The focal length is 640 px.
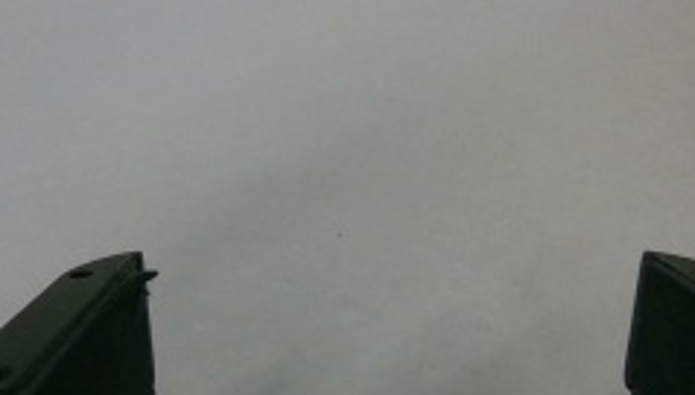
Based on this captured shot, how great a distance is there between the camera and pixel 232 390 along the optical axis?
4.81 inches

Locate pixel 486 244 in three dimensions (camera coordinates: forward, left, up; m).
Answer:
(0.140, -0.031, -0.010)

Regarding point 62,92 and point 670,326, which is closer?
point 670,326

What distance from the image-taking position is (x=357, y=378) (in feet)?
0.405

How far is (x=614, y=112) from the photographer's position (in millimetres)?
160

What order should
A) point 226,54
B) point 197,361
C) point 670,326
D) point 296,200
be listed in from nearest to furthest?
point 670,326, point 197,361, point 296,200, point 226,54

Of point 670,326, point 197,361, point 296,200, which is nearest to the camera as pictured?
point 670,326

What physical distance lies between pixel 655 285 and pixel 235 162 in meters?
0.097

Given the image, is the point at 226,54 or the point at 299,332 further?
the point at 226,54

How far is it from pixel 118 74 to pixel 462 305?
4.25 inches

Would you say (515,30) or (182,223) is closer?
(182,223)

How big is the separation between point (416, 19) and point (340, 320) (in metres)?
0.092

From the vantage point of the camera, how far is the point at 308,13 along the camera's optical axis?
18.2 cm

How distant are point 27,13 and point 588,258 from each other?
0.165m

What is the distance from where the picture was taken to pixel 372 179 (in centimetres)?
15.0

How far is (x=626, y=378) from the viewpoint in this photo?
12.1cm

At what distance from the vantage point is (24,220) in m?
0.145

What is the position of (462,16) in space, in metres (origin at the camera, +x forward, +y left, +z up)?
(0.181, -0.032, 0.050)

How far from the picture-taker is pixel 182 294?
0.134 meters

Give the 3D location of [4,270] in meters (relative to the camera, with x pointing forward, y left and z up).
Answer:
(0.138, 0.076, -0.016)

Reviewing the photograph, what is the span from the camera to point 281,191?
0.148m

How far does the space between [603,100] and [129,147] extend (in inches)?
4.68

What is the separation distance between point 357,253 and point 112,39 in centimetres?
9.5
